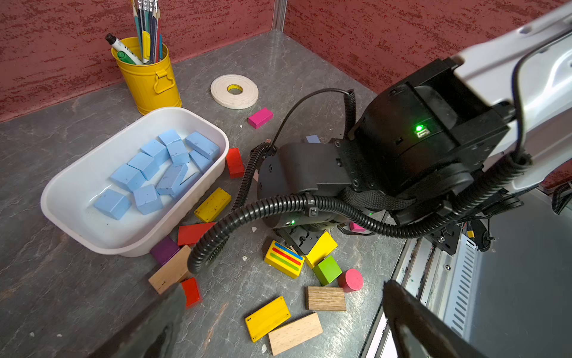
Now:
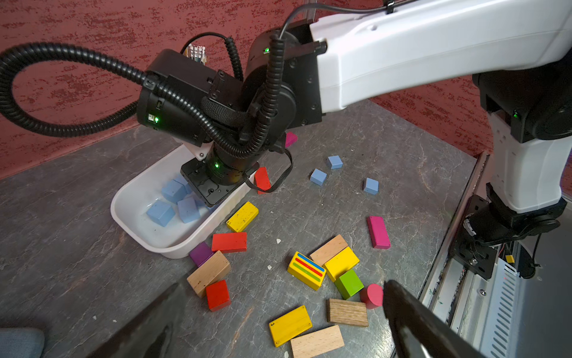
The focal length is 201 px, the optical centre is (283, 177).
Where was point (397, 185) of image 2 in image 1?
hidden
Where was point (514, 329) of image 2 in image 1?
[472, 298]
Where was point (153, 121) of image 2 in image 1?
moved
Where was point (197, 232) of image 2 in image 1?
[159, 225]
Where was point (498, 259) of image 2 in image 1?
[461, 235]
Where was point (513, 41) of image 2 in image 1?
moved
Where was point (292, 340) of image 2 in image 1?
[270, 333]
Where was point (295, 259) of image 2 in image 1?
[272, 249]
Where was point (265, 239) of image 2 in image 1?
[239, 228]
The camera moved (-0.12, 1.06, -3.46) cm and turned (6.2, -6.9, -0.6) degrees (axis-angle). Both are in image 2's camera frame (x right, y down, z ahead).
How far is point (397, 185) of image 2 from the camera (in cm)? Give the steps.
Match in image 1: hidden, so can't triangulate
Depth ≈ 49.8 cm
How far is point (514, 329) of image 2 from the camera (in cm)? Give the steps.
Match in image 1: (472, 298)
Lens distortion: small, but non-square pixels can throw off triangulation
Depth ≈ 33.3 cm
